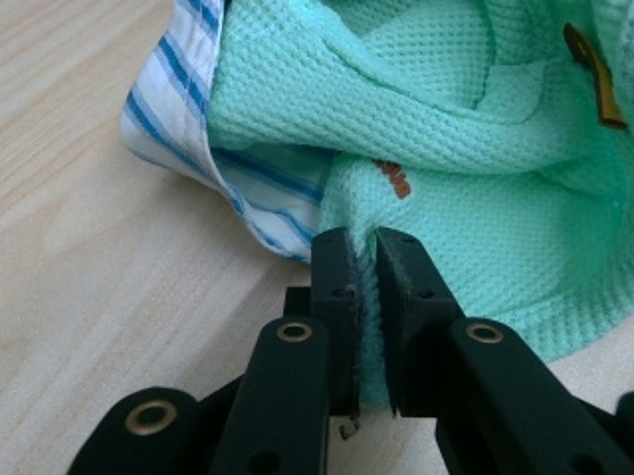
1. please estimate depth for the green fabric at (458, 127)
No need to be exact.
Approximately 95 mm
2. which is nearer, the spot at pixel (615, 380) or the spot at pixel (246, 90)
The spot at pixel (246, 90)
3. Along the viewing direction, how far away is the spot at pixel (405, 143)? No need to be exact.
Approximately 94 mm
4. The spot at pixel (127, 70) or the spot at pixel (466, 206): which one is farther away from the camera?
The spot at pixel (127, 70)
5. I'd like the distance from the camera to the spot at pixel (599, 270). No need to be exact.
Approximately 98 mm
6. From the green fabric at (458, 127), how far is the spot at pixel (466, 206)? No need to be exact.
Approximately 21 mm
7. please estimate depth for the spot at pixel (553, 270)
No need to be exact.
Approximately 100 mm
